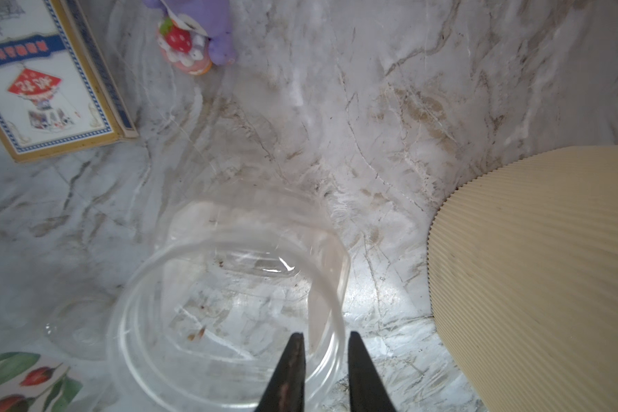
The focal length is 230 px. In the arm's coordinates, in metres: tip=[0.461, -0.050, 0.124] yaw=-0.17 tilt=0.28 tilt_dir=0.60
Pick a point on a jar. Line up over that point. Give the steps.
Jar: at (243, 277)
Where the gripper would land: (302, 239)
Error right in the image ≈ -0.050 m
Error up in the image ≈ -0.025 m
Image right, in the arm's axes = (cos(yaw), sin(yaw)) = (cos(-0.17), sin(-0.17)) = (0.986, -0.169)
Image up, in the arm's axes = (-sin(yaw), cos(yaw)) = (0.169, 0.986)
Move = error right * image right + error up * image up = -0.050 * (0.986, -0.169) + (-0.025) * (0.169, 0.986) = (-0.054, -0.016) m
New position = tip + move = (0.461, -0.050) + (-0.054, -0.016) = (0.407, -0.066) m
Distance to move = sqrt((-0.054)^2 + (-0.016)^2) = 0.056 m
Already lined up (within 0.02 m)? 0.056 >= 0.02, so no
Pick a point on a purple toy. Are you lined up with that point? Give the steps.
Purple toy: at (198, 13)
Where the gripper would land: (302, 239)
Error right in the image ≈ -0.048 m
Error up in the image ≈ 0.129 m
Image right, in the arm's axes = (cos(yaw), sin(yaw)) = (cos(-0.17), sin(-0.17)) = (0.986, -0.169)
Image up, in the arm's axes = (-sin(yaw), cos(yaw)) = (0.169, 0.986)
Move = error right * image right + error up * image up = -0.048 * (0.986, -0.169) + 0.129 * (0.169, 0.986) = (-0.026, 0.135) m
New position = tip + move = (0.461, -0.050) + (-0.026, 0.135) = (0.435, 0.085) m
Distance to move = sqrt((-0.026)^2 + 0.135^2) = 0.137 m
Lined up (within 0.02 m)? 0.137 >= 0.02, so no
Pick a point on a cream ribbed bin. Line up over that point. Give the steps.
Cream ribbed bin: at (546, 245)
Where the gripper would land: (302, 239)
Error right in the image ≈ 0.118 m
Error up in the image ≈ 0.025 m (measured in the arm's xy plane; from this camera angle, the point appears below the landing spot)
Image right, in the arm's axes = (cos(yaw), sin(yaw)) = (cos(-0.17), sin(-0.17)) = (0.986, -0.169)
Image up, in the arm's axes = (-sin(yaw), cos(yaw)) = (0.169, 0.986)
Move = error right * image right + error up * image up = 0.118 * (0.986, -0.169) + 0.025 * (0.169, 0.986) = (0.121, 0.005) m
New position = tip + move = (0.461, -0.050) + (0.121, 0.005) = (0.582, -0.045) m
Distance to move = sqrt(0.121^2 + 0.005^2) = 0.121 m
Already lined up (within 0.02 m)? 0.121 >= 0.02, so no
